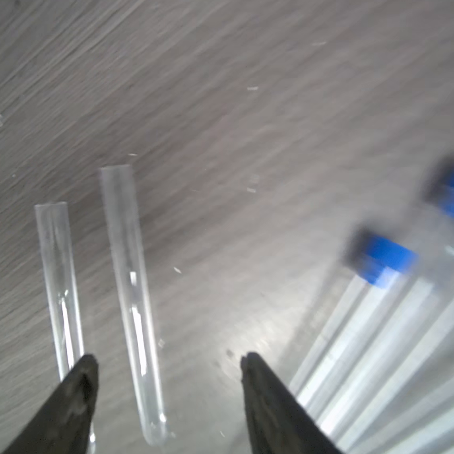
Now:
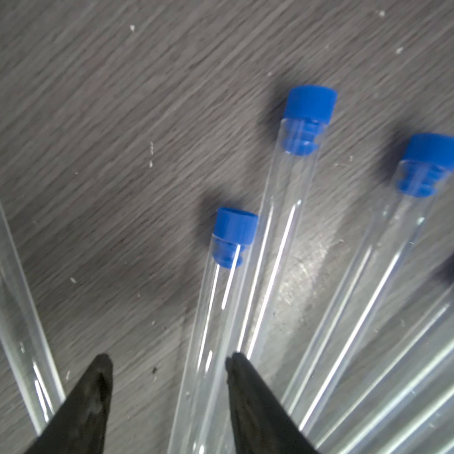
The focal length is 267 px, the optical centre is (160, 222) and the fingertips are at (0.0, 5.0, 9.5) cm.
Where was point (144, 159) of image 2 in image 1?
[247, 186]
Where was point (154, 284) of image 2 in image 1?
[241, 284]
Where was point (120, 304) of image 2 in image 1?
[212, 295]
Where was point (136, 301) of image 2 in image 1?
[225, 296]
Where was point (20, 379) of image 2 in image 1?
[129, 338]
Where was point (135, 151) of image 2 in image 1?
[243, 180]
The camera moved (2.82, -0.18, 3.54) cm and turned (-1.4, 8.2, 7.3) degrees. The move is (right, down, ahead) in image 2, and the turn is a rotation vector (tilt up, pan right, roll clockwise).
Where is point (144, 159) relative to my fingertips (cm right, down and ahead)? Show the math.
Match in image 1: (247, 186)
Lens distortion: small
Corrected for the turn = (247, 186) rotated by (1.4, -8.2, -7.3) degrees = (201, 173)
Shift in x = 201 − 144 = 57 px
Pixels from centre = 201 − 160 = 41 px
Depth = (focal length × move right − pixels from centre × move ahead) ÷ shift = (267 × 2.82 − 41 × 3.54) ÷ 57 = (752.94 − 145.14) ÷ 57 = 607.8 ÷ 57 = 10.7 cm
Right of the camera = (x − centre x) × depth ÷ focal length = (144 − 160) × 10.7 ÷ 267 = -0.6 cm
Down from the camera = (y − centre y) × depth ÷ focal length = (159 − 222) × 10.7 ÷ 267 = -2.5 cm
Offset = (right, down, depth) − fingertips = (-0.6, -2.5, 10.7) − (0.0, 5.0, 9.5) = (-0.6, -7.5, 1.2) cm
Between the fingers? no
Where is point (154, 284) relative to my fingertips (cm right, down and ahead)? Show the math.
Match in image 1: (241, 284)
Lens distortion: small
Corrected for the turn = (241, 284) rotated by (1.4, -8.2, -7.3) degrees = (207, 267)
Shift in x = 207 − 154 = 53 px
Pixels from centre = 207 − 160 = 47 px
Depth = (focal length × move right − pixels from centre × move ahead) ÷ shift = (267 × 2.82 − 47 × 3.54) ÷ 53 = (752.94 − 166.38) ÷ 53 = 586.56 ÷ 53 = 11.1 cm
Right of the camera ≈ -0.2 cm
Down from the camera ≈ 2.4 cm
Offset = (right, down, depth) − fingertips = (-0.2, 2.4, 11.1) − (0.0, 5.0, 9.5) = (-0.2, -2.6, 1.6) cm
Between the fingers? no
